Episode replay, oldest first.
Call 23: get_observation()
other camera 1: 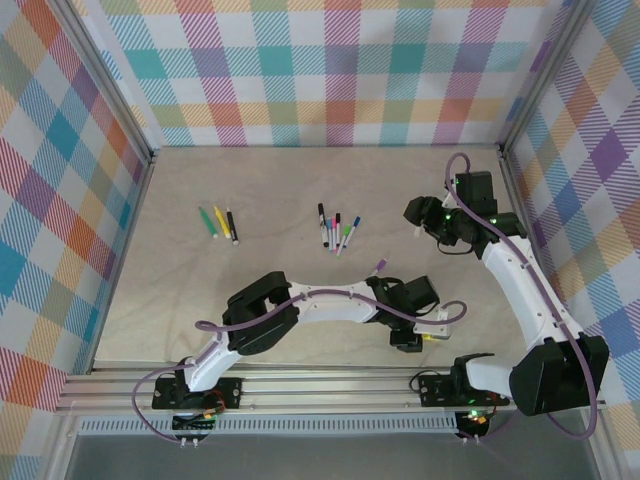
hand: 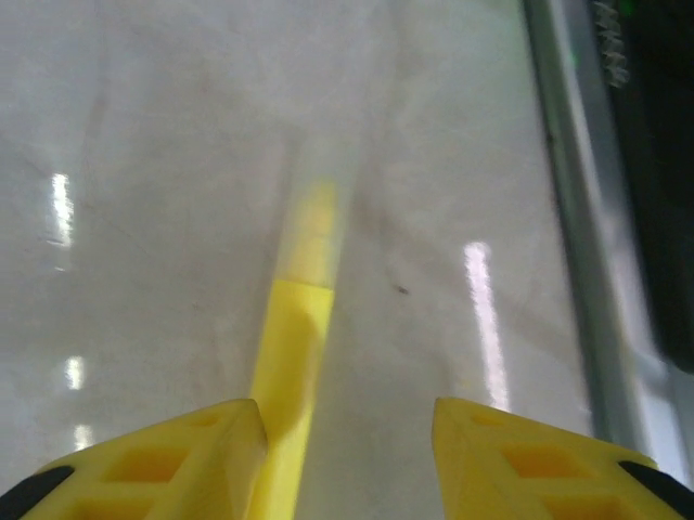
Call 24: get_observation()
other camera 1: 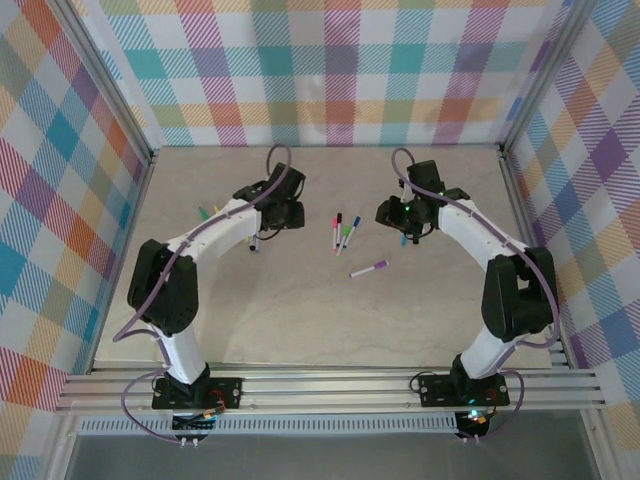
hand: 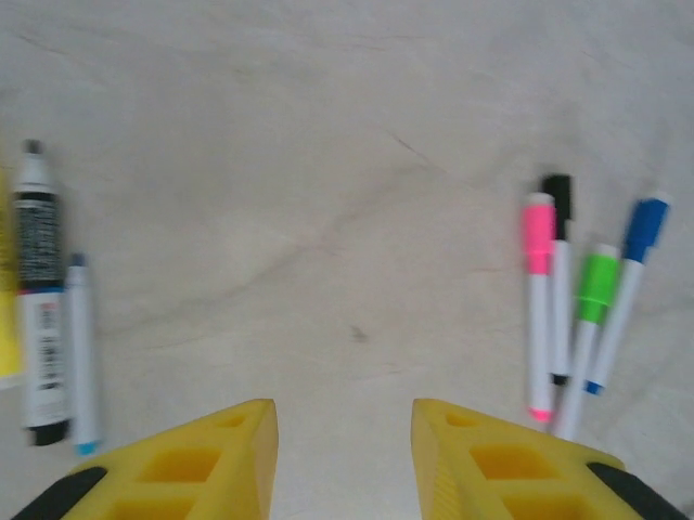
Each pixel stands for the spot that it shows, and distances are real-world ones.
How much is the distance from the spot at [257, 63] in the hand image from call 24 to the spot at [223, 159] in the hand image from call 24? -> 5.3 cm
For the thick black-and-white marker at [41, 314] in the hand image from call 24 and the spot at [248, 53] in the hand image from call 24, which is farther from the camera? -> The spot at [248, 53] in the hand image from call 24
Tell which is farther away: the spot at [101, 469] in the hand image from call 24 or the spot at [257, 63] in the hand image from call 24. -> The spot at [257, 63] in the hand image from call 24
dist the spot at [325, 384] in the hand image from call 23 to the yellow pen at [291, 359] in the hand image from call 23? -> 1.2 cm
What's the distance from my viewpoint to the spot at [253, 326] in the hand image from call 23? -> 10.8 cm
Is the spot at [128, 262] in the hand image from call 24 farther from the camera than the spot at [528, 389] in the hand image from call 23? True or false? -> True
